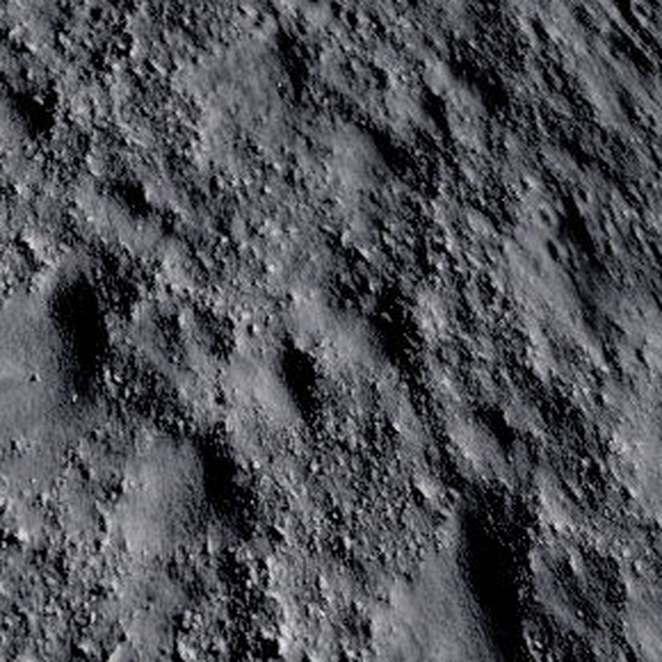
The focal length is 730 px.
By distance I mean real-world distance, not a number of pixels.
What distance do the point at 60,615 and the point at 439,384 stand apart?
147 inches

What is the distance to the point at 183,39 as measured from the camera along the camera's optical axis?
26.2ft

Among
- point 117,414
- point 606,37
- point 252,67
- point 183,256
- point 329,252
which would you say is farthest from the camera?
point 606,37

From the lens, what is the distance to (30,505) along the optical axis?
574 centimetres

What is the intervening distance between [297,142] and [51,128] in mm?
2611

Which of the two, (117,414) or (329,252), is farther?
(329,252)

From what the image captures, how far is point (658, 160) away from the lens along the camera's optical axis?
988cm

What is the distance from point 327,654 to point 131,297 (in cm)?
325

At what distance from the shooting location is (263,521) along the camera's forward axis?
6316 mm

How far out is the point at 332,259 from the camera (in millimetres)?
7485

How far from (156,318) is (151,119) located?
88.5 inches

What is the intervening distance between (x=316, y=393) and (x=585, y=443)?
2.81 meters

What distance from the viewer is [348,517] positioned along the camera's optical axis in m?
6.58

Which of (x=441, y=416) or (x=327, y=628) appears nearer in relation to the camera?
(x=327, y=628)

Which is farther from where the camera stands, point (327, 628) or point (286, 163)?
point (286, 163)

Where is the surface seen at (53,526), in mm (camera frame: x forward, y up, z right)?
(5752, -1378, -2062)

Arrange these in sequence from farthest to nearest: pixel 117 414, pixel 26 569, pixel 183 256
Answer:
pixel 183 256 → pixel 117 414 → pixel 26 569

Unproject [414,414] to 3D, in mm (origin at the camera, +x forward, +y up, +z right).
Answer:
(7149, -712, 766)

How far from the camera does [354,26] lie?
9097 millimetres

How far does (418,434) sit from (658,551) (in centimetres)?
253

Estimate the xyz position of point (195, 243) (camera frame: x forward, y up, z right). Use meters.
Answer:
(7.03, 0.88, -1.33)

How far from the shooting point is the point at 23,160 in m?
6.71

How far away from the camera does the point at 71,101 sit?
23.4 feet
